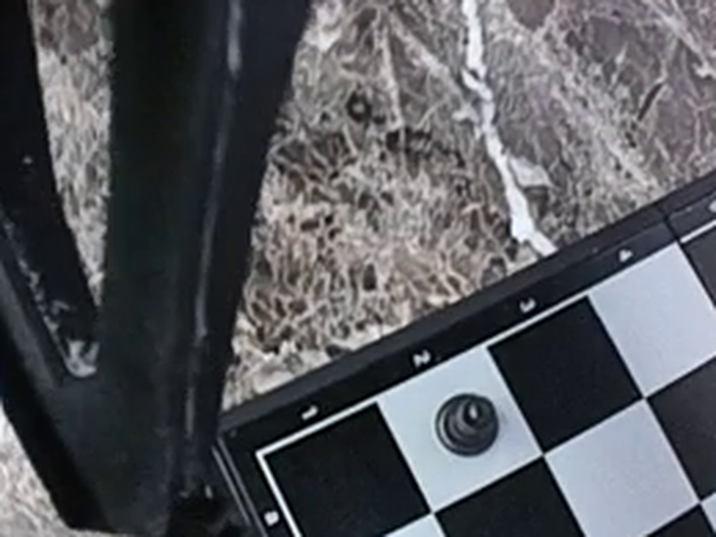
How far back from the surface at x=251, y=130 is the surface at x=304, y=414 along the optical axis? 16.0 cm
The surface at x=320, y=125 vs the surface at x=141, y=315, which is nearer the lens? the surface at x=141, y=315
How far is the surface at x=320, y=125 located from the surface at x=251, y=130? 20.6 cm
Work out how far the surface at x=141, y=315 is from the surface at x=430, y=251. 19.4 cm
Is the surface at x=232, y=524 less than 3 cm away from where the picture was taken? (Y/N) N
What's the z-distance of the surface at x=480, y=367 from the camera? 24.0 cm
